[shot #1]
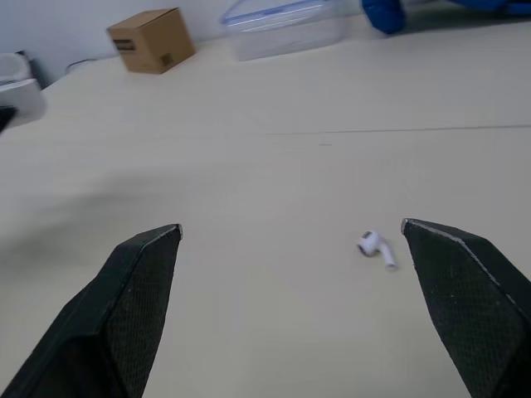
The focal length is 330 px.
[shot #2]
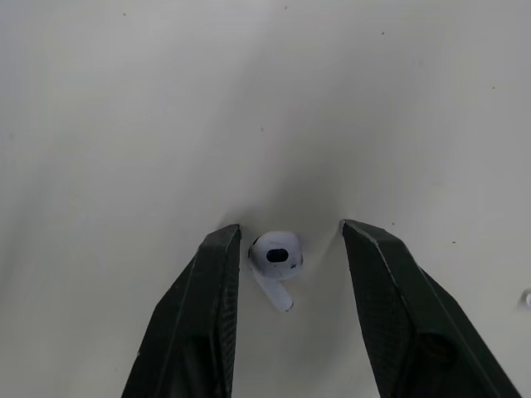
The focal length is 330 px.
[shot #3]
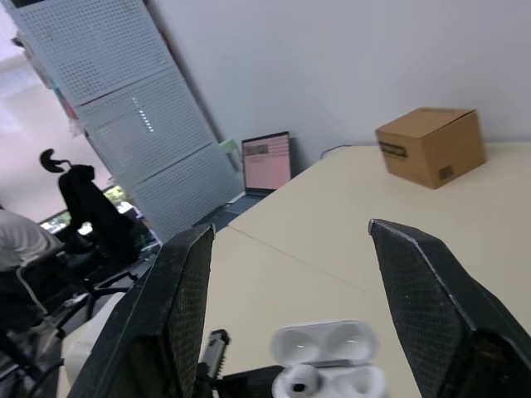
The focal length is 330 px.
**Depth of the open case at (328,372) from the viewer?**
155 mm

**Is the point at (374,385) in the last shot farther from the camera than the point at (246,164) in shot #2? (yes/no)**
Yes

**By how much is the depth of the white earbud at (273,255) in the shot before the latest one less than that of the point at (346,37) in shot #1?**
407 mm

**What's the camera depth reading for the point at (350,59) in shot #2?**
86 mm

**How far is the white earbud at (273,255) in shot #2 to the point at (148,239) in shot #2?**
39 mm

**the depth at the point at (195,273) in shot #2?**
71 mm

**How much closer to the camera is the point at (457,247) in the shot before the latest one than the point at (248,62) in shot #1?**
436 mm

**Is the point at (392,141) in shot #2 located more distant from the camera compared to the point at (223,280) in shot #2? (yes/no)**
Yes

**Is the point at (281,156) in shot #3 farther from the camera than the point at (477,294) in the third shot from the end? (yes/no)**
Yes

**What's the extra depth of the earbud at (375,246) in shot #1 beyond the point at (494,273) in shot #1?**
141 mm

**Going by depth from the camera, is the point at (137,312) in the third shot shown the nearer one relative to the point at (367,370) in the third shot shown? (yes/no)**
Yes

